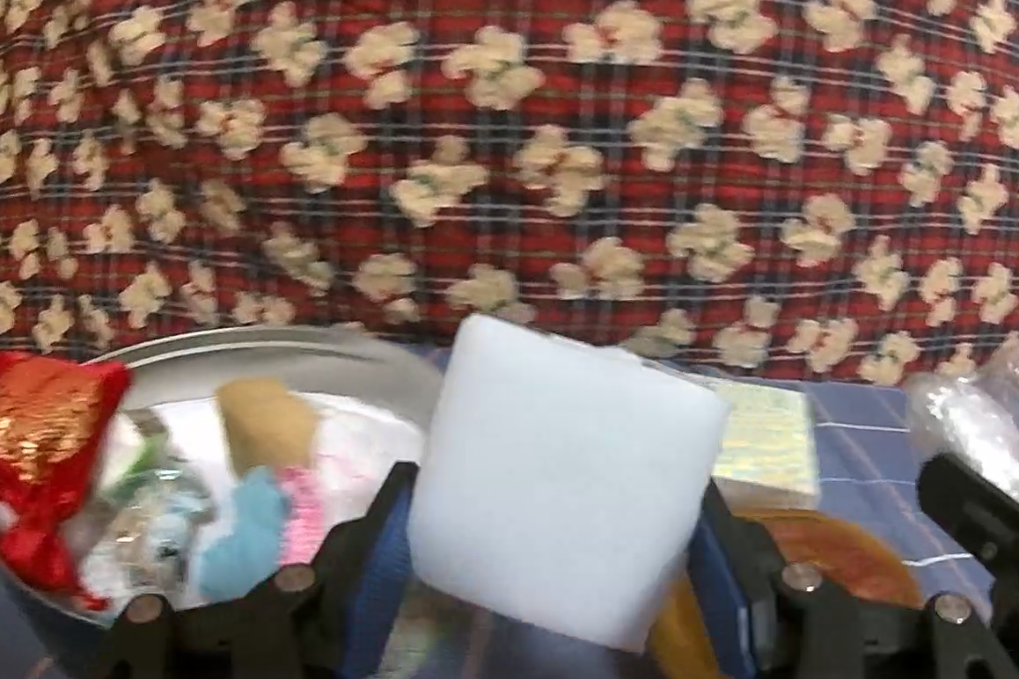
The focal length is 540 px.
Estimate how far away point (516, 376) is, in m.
0.097
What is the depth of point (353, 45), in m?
0.392
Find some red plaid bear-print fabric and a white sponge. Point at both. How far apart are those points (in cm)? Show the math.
Red plaid bear-print fabric: pixel (756, 55), depth ≈ 39.1 cm
White sponge: pixel (565, 464), depth ≈ 9.4 cm
Gap across the image ≈ 31.7 cm
Depth gap = 39.1 − 9.4 = 29.7 cm
Straight-line distance = √(gap across the image² + depth gap²) = √(31.7² + 29.7²) = 43.4 cm
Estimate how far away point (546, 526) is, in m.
0.094
